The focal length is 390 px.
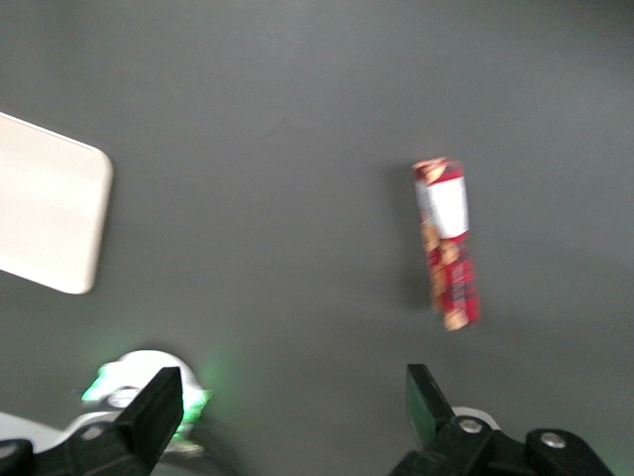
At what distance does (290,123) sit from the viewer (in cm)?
50.5

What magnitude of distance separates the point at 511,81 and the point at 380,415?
0.520 m

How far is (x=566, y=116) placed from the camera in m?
0.476

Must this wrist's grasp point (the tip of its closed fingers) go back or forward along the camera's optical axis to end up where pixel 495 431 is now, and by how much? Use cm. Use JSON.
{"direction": "back", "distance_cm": 5.9}

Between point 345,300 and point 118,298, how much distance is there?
356 millimetres

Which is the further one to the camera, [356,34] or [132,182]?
[132,182]

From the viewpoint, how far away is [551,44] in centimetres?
45.5

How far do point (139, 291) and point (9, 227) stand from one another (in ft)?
0.706

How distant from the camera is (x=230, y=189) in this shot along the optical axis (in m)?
0.538

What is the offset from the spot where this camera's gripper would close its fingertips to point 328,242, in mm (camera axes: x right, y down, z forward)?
(24, -53, 387)

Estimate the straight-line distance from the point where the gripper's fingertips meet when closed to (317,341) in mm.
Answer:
443

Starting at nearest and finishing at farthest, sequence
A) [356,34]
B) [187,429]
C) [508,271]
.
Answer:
[356,34], [508,271], [187,429]

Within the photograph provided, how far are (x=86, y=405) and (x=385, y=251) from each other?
56.9 cm

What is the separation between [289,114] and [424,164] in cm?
18.6

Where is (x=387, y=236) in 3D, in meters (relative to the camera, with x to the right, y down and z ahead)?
(0.096, -0.009, 0.542)

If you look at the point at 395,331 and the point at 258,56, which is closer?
the point at 258,56

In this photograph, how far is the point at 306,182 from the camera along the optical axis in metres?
0.527

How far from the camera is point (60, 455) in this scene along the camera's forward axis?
0.100 m

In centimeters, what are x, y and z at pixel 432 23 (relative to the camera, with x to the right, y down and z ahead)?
(13.5, -26.4, 45.8)

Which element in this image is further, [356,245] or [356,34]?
[356,245]

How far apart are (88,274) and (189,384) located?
236 millimetres

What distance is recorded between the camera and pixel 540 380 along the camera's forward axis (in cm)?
58.4

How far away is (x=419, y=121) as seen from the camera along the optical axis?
0.492 m

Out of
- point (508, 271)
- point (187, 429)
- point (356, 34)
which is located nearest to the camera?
point (356, 34)

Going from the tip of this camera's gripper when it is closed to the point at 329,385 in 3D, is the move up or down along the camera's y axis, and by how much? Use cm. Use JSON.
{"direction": "down", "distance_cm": 17.5}

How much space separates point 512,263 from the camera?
539mm

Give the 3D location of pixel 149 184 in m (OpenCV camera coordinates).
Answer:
(-0.243, -0.083, 0.545)
